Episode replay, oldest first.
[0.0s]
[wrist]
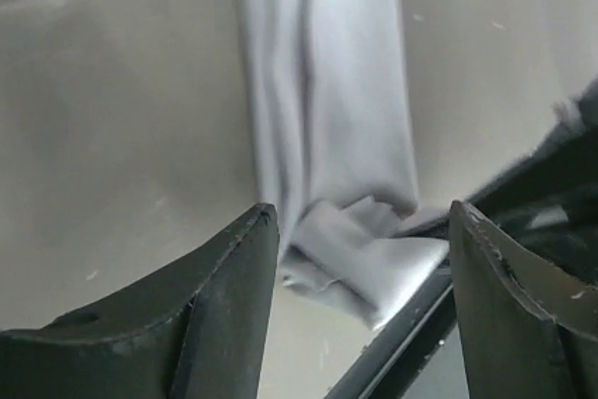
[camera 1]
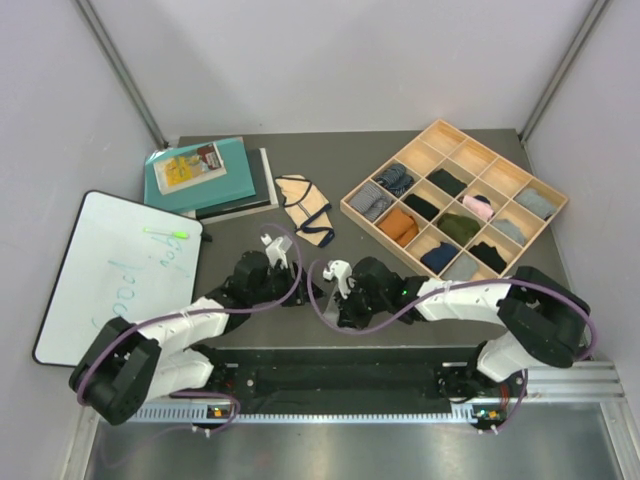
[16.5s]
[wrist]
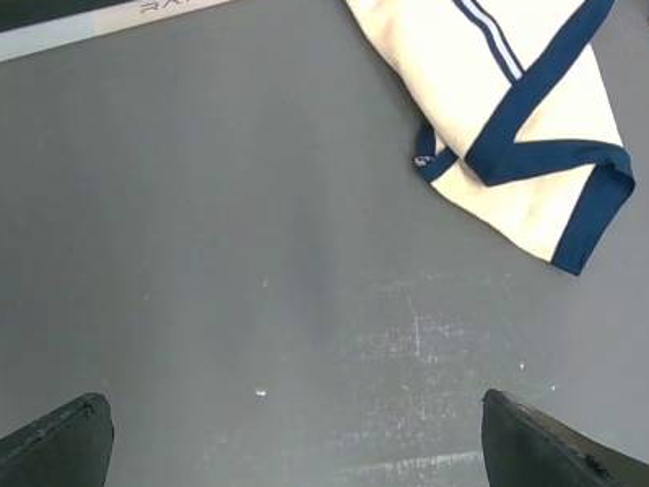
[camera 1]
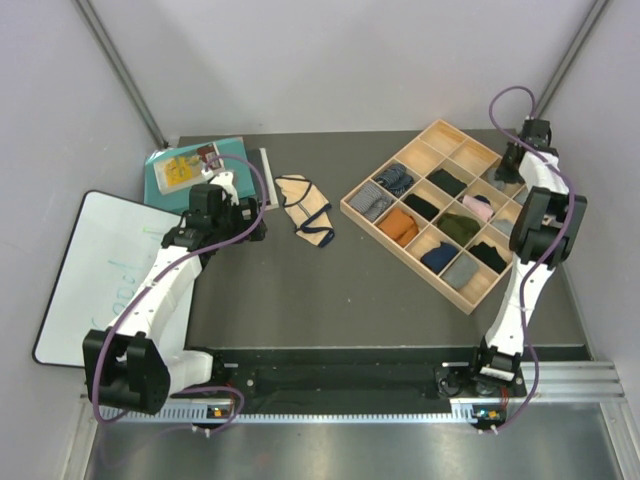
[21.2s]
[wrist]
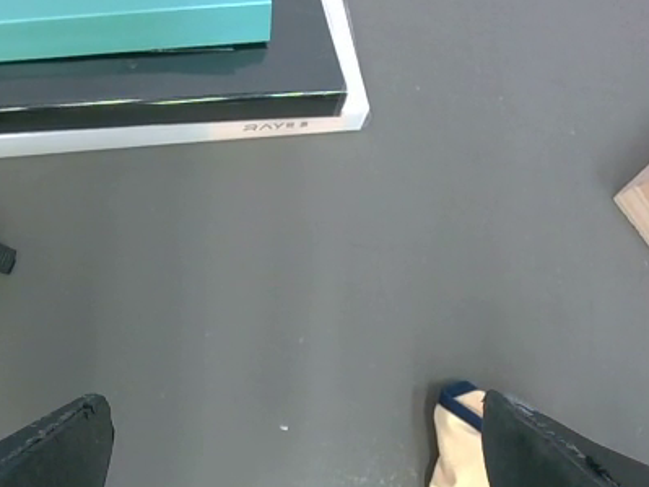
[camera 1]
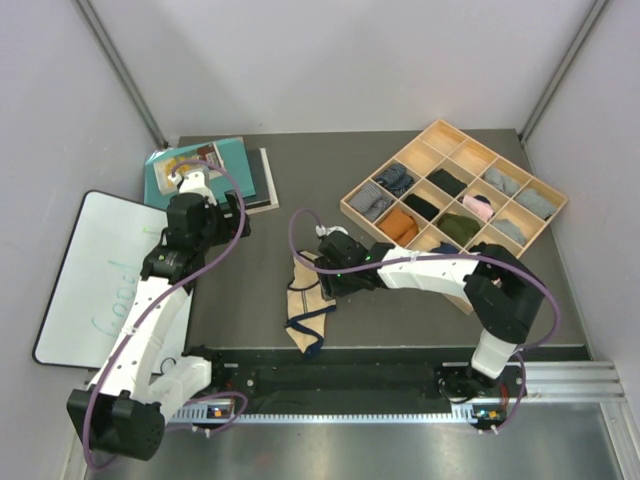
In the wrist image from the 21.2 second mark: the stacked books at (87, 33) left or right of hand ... left
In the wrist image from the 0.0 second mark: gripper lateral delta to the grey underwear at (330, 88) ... left: 13mm
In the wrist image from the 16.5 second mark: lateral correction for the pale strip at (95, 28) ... left
